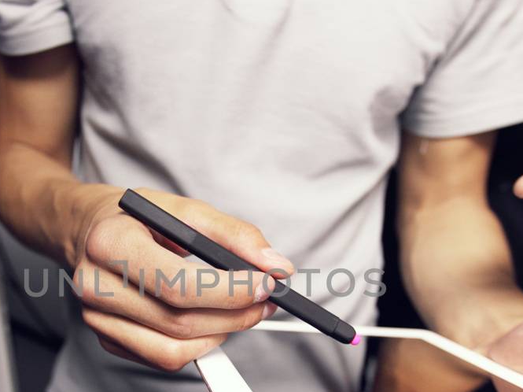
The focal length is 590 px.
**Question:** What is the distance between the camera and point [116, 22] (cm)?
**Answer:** Approx. 31.3 centimeters.

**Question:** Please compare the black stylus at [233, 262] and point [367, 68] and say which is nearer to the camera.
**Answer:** The black stylus at [233, 262].

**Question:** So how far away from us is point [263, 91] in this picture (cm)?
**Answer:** Approx. 31.5 centimeters.

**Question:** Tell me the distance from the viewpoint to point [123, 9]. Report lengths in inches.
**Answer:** Approx. 12.2 inches.

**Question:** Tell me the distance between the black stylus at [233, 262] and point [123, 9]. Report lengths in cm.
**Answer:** Approx. 16.4 centimeters.

